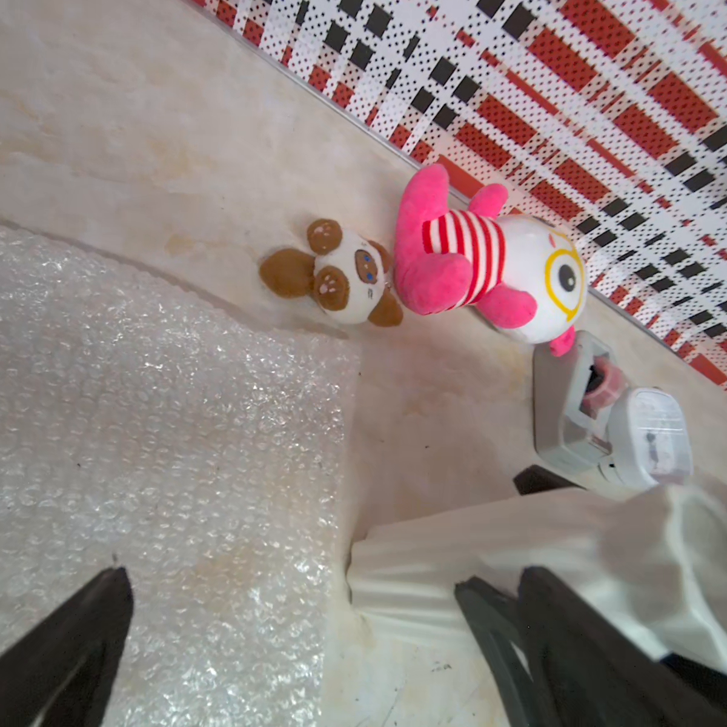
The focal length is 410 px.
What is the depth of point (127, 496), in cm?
22.7
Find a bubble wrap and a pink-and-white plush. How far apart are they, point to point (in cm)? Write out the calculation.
Bubble wrap: pixel (6, 415), depth ≈ 21.7 cm
Pink-and-white plush: pixel (478, 258), depth ≈ 33.0 cm
Offset in the image plane ≈ 31.4 cm
Depth offset = 33.0 - 21.7 = 11.3 cm
Total distance = √(offset in the image plane² + depth offset²) = √(31.4² + 11.3²) = 33.4 cm
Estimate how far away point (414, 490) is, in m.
0.305
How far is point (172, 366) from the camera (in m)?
0.263
